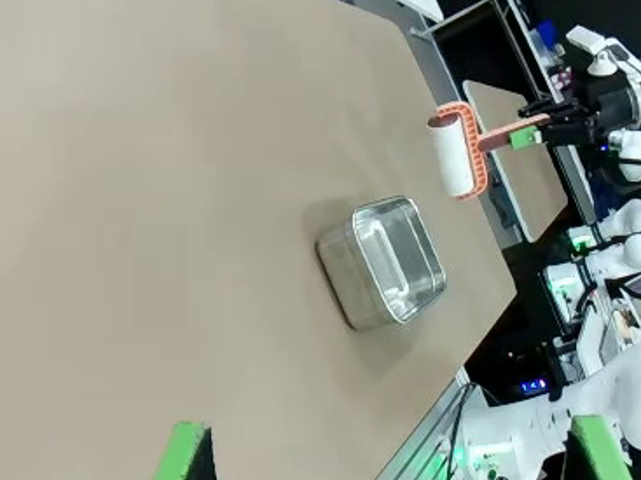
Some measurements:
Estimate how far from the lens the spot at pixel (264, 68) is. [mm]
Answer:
Depth: 697mm.
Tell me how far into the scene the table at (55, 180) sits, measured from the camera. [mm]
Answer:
Around 403mm.
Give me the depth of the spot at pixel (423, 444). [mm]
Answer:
980mm from the camera.
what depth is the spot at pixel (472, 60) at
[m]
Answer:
Its depth is about 4.12m.
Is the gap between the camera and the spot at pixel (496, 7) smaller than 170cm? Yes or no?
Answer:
No
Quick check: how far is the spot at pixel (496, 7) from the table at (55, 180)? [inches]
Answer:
Roughly 156in in a straight line.
